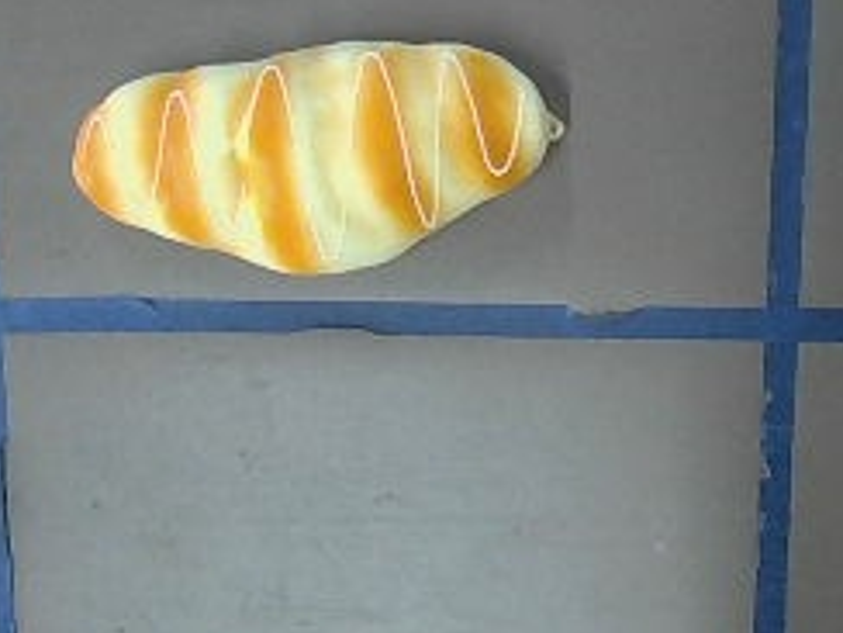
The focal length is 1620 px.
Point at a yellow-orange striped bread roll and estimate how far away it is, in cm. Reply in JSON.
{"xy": [305, 164], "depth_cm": 43.8}
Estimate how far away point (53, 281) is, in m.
0.484
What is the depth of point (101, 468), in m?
0.496
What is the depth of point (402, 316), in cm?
48.3
